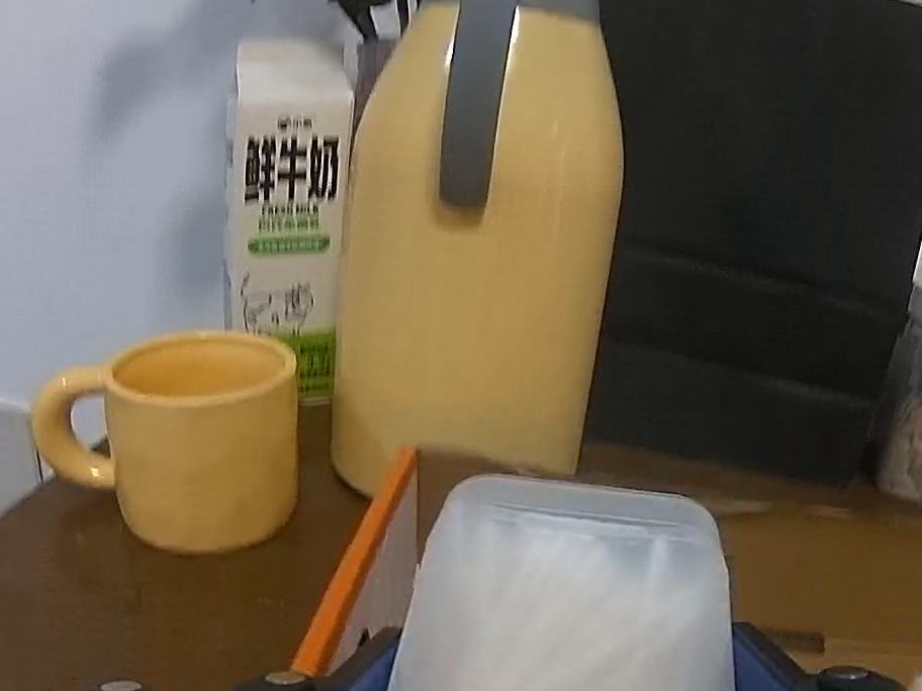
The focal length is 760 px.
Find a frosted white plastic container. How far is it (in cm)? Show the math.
Position in the image: (564, 689)
Endpoints: (395, 666), (731, 676)
Size in the image = √((731 - 395)² + (676 - 666)²) = 336 px
Physical size ≈ 5.4 cm
Depth = focal length · physical size / size in the image = 760 · 5.4 / 336 = 12.2 cm
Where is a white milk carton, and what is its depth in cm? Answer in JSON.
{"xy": [295, 101], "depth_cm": 38.6}
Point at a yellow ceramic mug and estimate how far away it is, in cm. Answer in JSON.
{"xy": [199, 466], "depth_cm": 29.9}
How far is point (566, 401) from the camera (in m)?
0.39
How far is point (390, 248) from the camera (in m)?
0.33
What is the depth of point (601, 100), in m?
0.33
